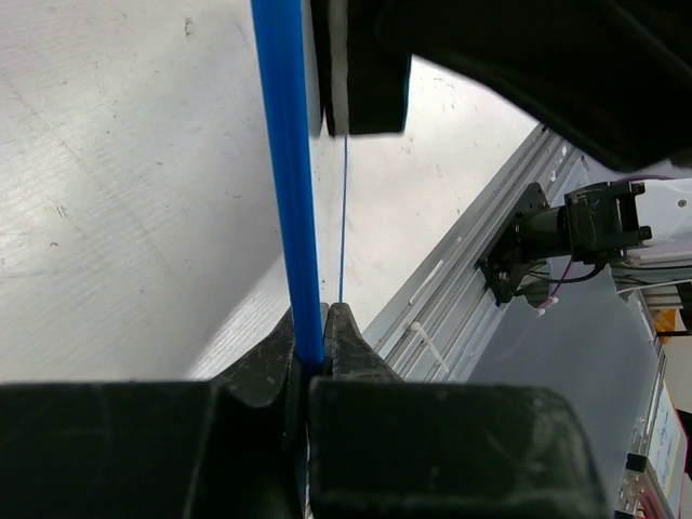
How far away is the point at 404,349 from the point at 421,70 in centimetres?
30.8

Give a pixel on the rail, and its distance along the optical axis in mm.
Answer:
[454,285], 468 mm

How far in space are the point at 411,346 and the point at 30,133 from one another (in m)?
0.338

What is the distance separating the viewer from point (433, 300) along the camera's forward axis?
1.448 feet

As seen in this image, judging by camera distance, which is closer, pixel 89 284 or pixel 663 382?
pixel 89 284

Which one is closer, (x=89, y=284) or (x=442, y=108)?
(x=89, y=284)

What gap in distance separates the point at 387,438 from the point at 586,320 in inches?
29.97

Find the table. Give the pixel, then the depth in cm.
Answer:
[120, 195], 26.0 cm

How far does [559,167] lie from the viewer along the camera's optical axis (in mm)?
675

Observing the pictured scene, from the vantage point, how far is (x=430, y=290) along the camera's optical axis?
440mm

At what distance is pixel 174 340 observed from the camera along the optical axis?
27.1cm

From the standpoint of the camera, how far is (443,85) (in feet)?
1.636

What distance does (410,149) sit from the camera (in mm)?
445

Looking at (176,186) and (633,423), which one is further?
(633,423)

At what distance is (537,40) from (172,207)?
247 millimetres

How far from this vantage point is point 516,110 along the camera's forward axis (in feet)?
1.991

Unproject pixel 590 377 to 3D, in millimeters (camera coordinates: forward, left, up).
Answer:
(666, -401, -181)

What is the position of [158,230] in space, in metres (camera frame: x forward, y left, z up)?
(0.272, 0.116, 0.021)

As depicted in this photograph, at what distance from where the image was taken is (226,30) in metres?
0.323
